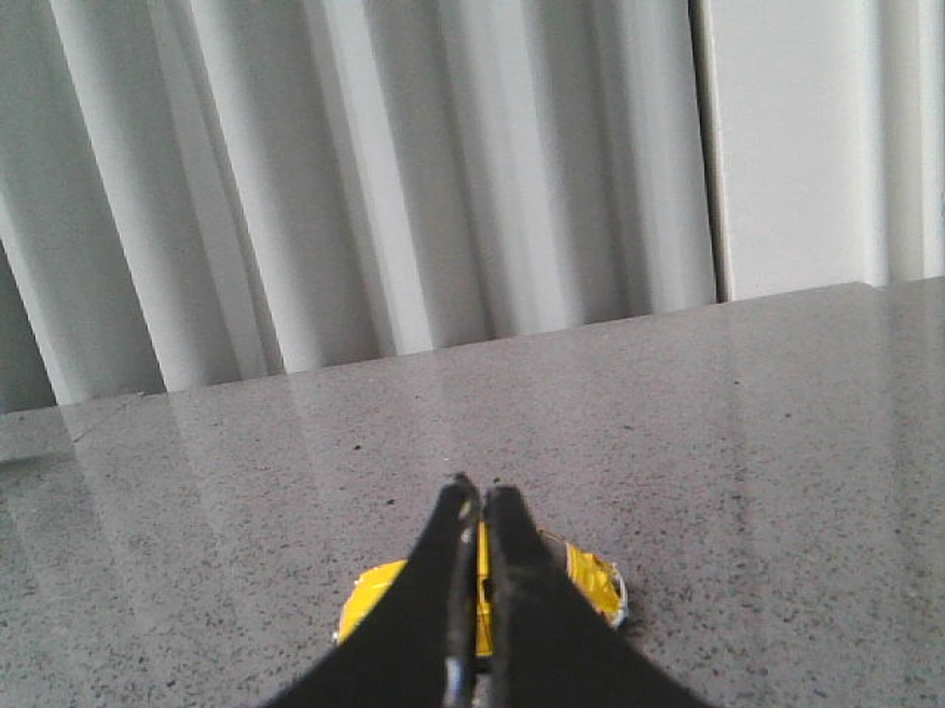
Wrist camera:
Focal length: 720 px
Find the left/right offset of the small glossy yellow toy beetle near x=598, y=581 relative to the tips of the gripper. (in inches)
1.8 in to the right
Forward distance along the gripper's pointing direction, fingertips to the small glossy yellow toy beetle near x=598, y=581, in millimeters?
116 mm
